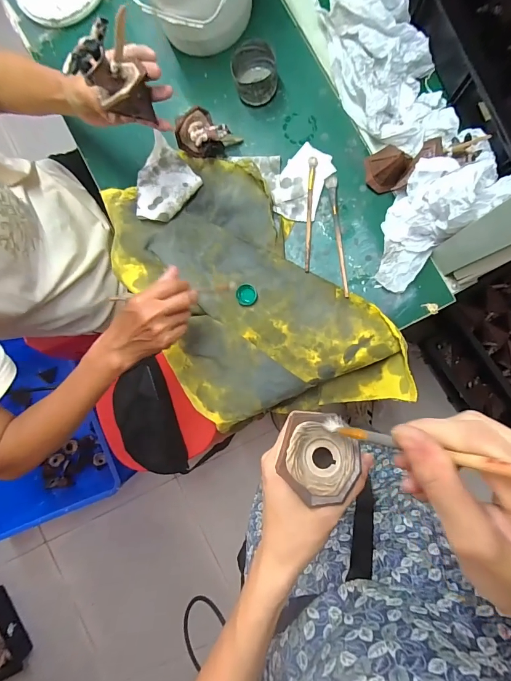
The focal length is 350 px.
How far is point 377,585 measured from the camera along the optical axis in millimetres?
300

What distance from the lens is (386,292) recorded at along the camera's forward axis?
0.514m

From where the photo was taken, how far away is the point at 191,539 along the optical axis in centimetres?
128.6

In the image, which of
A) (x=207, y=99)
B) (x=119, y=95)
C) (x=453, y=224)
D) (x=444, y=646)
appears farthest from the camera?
(x=207, y=99)

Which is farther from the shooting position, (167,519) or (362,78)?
(167,519)

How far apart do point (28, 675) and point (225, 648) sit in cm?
164.3

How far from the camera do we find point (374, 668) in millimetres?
218

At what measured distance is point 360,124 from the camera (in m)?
0.511

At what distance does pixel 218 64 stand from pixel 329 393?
0.546m

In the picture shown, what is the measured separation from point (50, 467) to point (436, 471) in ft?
4.742

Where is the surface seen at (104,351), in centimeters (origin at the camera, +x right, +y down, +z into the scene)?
(-18.4, 1.4, 42.3)

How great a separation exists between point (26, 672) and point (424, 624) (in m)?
1.732

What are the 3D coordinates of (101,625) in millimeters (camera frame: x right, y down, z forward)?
(-571, 1059, 1292)

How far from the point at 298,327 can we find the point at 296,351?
38 mm

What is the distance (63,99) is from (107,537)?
1.404 meters

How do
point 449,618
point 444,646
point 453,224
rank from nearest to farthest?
point 444,646 → point 449,618 → point 453,224

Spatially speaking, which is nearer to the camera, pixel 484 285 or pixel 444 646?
pixel 444 646

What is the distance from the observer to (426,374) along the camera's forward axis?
1.164 meters

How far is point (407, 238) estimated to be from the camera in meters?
0.490

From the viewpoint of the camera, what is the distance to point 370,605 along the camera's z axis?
0.275 meters

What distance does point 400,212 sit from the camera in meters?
0.489

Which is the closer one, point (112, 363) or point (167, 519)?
point (112, 363)

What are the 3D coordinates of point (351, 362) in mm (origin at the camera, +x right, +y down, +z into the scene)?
(144, 34, 523)
